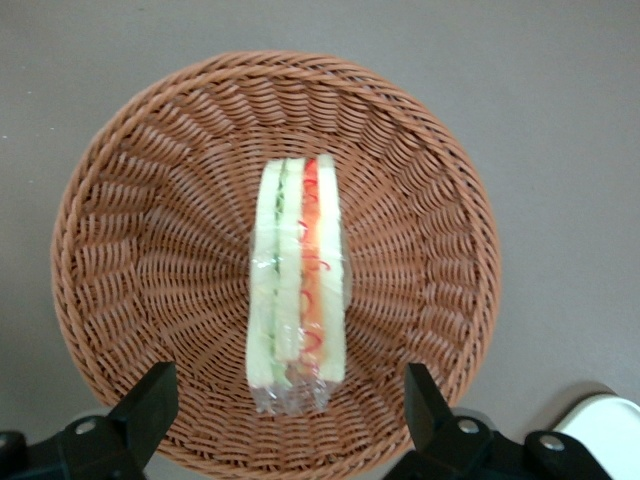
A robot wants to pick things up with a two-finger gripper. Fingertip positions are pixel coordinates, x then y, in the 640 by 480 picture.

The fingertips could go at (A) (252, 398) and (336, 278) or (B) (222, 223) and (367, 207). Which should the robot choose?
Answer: B

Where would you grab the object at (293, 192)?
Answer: [[221, 336], [380, 310]]

